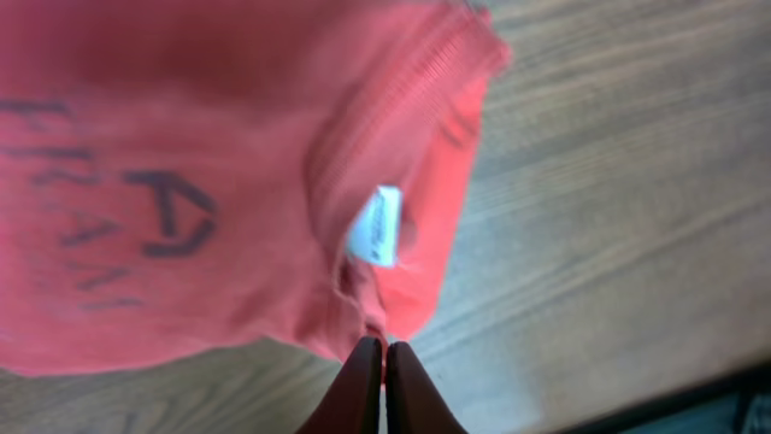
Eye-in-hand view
1. Is the gripper lined up with the red cloth at (212, 121) to within 4 cm?
a) No b) Yes
a
2. I want to know the distance between the gripper fingertips and the small white neck tag at (374, 236).
a) 1.6 cm b) 5.8 cm c) 11.1 cm d) 3.0 cm
b
3. If the gripper moves 13 cm in the direction it points, is it still short of the red cloth at (212, 121), or not?
a) Yes b) No
b
